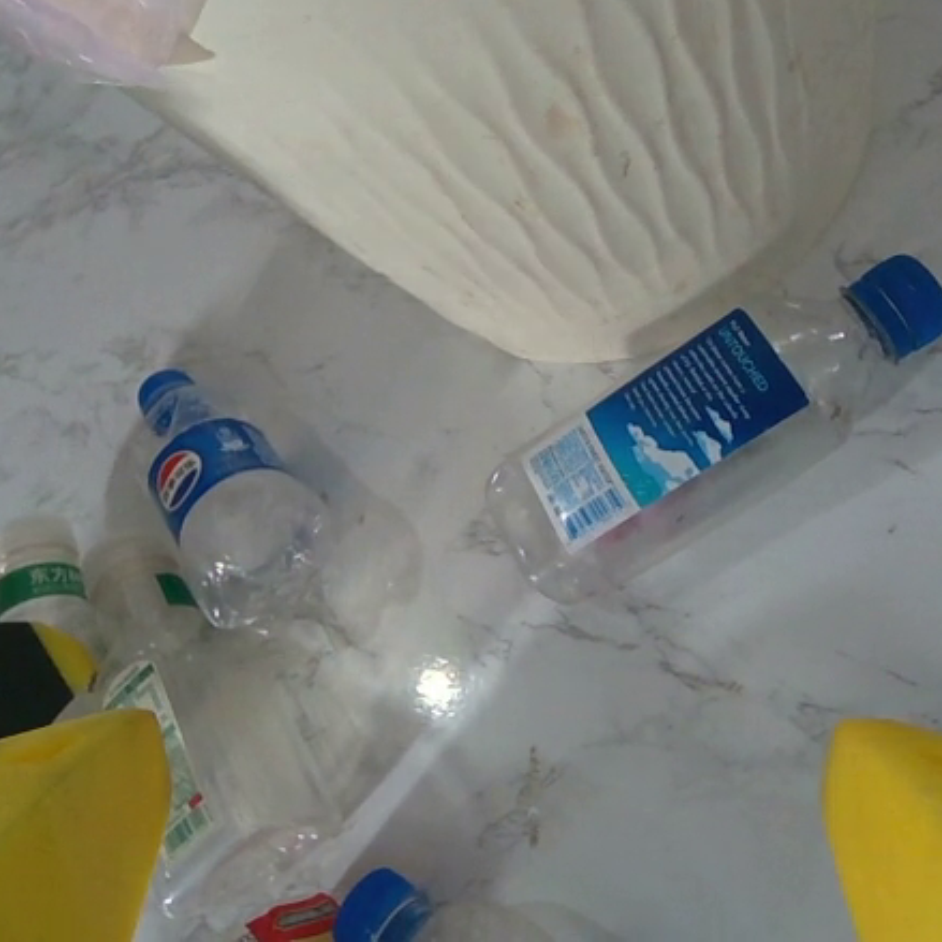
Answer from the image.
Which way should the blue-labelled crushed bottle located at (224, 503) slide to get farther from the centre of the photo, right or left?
left
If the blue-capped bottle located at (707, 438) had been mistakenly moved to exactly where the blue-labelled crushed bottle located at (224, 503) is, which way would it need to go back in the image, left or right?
right
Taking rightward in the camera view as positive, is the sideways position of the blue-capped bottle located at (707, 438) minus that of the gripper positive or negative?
positive
